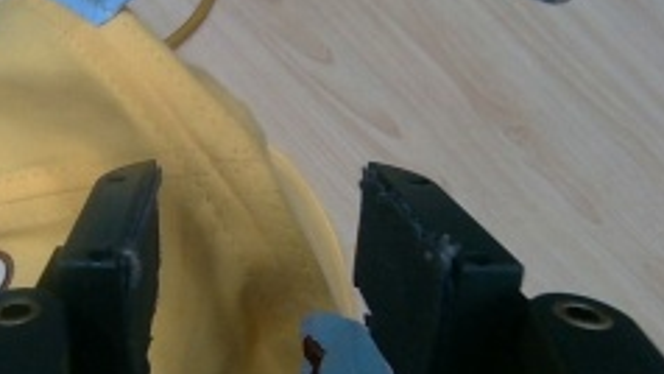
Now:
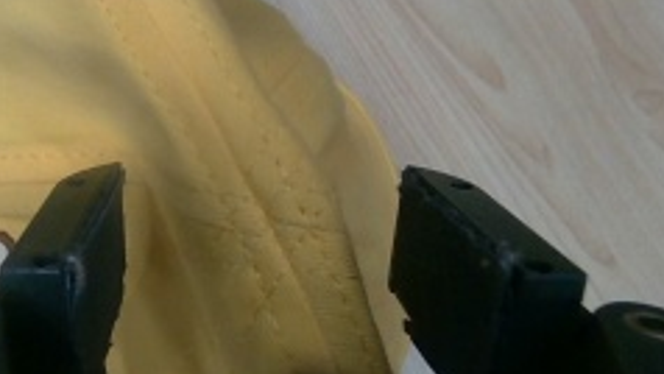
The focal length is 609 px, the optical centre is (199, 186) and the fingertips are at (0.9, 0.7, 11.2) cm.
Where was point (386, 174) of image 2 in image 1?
[316, 213]
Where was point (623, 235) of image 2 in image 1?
[522, 244]
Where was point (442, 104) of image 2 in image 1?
[352, 153]
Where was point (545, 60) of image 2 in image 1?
[428, 110]
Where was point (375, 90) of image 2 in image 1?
[294, 147]
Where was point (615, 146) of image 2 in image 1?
[499, 173]
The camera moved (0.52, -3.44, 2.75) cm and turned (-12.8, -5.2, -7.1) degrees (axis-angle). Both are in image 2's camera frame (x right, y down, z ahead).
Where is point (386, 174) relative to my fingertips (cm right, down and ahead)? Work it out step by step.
Match in image 1: (316, 213)
Lens distortion: small
With the camera's turn undone = (316, 213) rotated by (12.8, 5.2, 7.1) degrees = (381, 94)
Shift in y = 94 - 174 = -80 px
Pixels from centre = 94 - 186 = -92 px
Depth = (focal length × move down - pixels from centre × move ahead) / shift = (609 × (-3.44) - (-92) × 2.75) / (-80) = (-2094.96 - (-253)) / (-80) = -1841.96 / (-80) = 23.0 cm
Right of the camera = (x - centre x) × depth / focal length = (386 - 199) × 23.0 / 609 = 7.1 cm
Down from the camera = (y - centre y) × depth / focal length = (174 - 186) × 23.0 / 609 = -0.5 cm
Offset = (right, down, depth) - fingertips = (7.1, -0.5, 23.0) - (0.9, 0.7, 11.2) = (6.2, -1.2, 11.8) cm
Between the fingers? no
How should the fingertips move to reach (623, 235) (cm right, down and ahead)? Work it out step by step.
Match in image 1: (522, 244)
Lens distortion: small
With the camera's turn undone = (522, 244) rotated by (12.8, 5.2, 7.1) degrees = (593, 152)
Shift in y = 152 - 235 = -83 px
Pixels from centre = 152 - 186 = -34 px
Depth = (focal length × move down - pixels from centre × move ahead) / shift = (609 × (-3.44) - (-34) × 2.75) / (-83) = (-2094.96 - (-93.5)) / (-83) = -2001.46 / (-83) = 24.1 cm
Right of the camera ≈ 17.0 cm
Down from the camera ≈ 2.0 cm
Offset = (right, down, depth) - fingertips = (17.0, 2.0, 24.1) - (0.9, 0.7, 11.2) = (16.1, 1.3, 12.9) cm
Between the fingers? no
